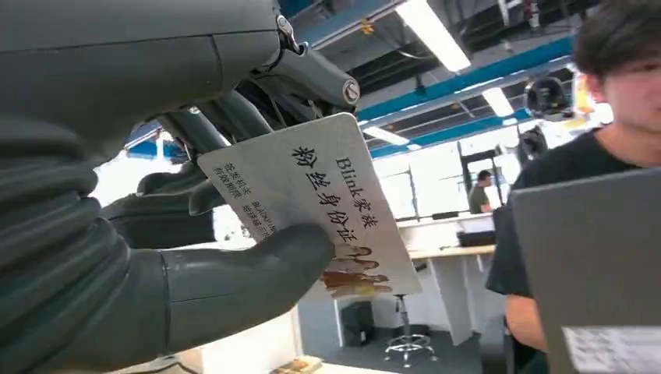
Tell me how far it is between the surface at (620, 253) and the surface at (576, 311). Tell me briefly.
About 42 millimetres, straight-line.

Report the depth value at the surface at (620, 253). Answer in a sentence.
That's 185 millimetres.

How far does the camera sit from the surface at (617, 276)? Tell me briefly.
Roughly 186 millimetres from the viewpoint.

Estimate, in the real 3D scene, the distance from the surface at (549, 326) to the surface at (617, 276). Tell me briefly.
Roughly 48 millimetres in a straight line.

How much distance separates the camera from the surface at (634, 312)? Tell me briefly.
Depth: 184 millimetres.

